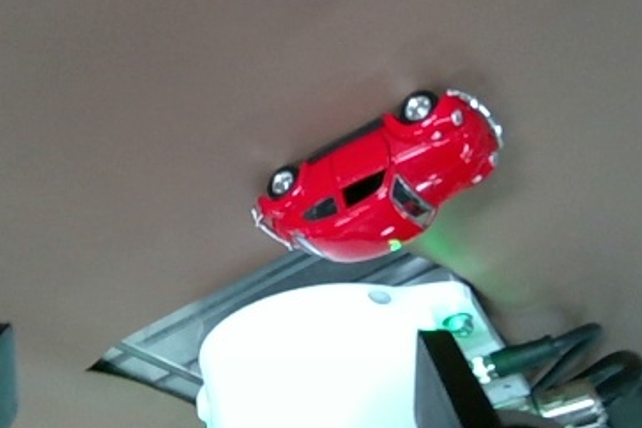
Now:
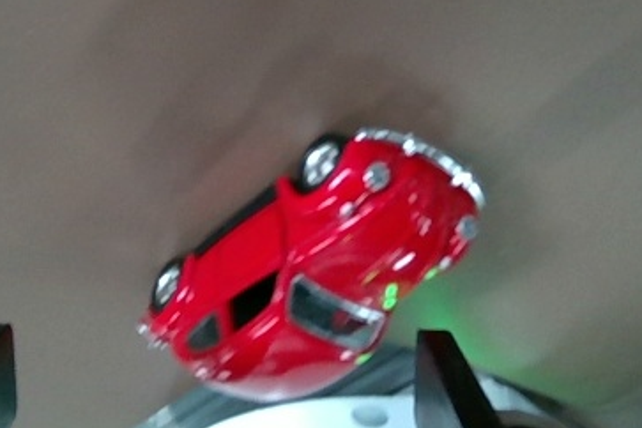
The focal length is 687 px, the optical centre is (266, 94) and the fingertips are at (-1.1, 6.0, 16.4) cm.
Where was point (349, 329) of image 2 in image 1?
[417, 213]
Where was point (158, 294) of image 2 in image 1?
[273, 188]
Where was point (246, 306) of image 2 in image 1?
[355, 193]
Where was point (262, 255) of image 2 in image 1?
[373, 160]
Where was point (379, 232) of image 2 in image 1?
[448, 154]
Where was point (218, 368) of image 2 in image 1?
[329, 232]
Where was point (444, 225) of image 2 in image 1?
[483, 156]
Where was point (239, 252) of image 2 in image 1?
[351, 158]
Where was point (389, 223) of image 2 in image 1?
[457, 148]
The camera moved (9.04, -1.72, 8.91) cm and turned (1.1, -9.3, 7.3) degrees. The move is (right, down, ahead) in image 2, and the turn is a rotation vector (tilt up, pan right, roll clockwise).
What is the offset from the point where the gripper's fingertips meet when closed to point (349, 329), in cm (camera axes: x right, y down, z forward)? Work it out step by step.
In image 1: (417, 213)
Lens distortion: small
Corrected for the turn = (417, 213) rotated by (-1.1, 9.3, -7.3) degrees = (556, 205)
Disparity in x = 556 − 349 = 207 px
Pixels from centre = 556 − 266 = 290 px
Depth = (focal length × move right − pixels from centre × move ahead) ÷ disparity = (687 × 9.04 − 290 × 8.91) ÷ 207 = (6210.48 − 2583.9) ÷ 207 = 3626.58 ÷ 207 = 17.5 cm
Right of the camera = (x − centre x) × depth ÷ focal length = (349 − 266) × 17.5 ÷ 687 = 2.1 cm
Down from the camera = (y − centre y) × depth ÷ focal length = (329 − 94) × 17.5 ÷ 687 = 6.0 cm
From the fingertips = (right, down, depth) − fingertips = (2.1, 6.0, 17.5) − (-1.1, 6.0, 16.4) = (3.2, 0.0, 1.1) cm
Would closing now pinch that exact spot? maybe
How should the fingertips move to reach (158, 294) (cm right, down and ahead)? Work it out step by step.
In image 1: (273, 188)
Lens distortion: small
Corrected for the turn = (273, 188) rotated by (-1.1, 9.3, -7.3) degrees = (399, 194)
Disparity in x = 399 − 158 = 241 px
Pixels from centre = 399 − 266 = 133 px
Depth = (focal length × move right − pixels from centre × move ahead) ÷ disparity = (687 × 9.04 − 133 × 8.91) ÷ 241 = (6210.48 − 1185.03) ÷ 241 = 5025.45 ÷ 241 = 20.9 cm
Right of the camera = (x − centre x) × depth ÷ focal length = (158 − 266) × 20.9 ÷ 687 = -3.3 cm
Down from the camera = (y − centre y) × depth ÷ focal length = (294 − 94) × 20.9 ÷ 687 = 6.1 cm
From the fingertips = (right, down, depth) − fingertips = (-3.3, 6.1, 20.9) − (-1.1, 6.0, 16.4) = (-2.2, 0.1, 4.5) cm
Would closing now pinch that exact spot? no
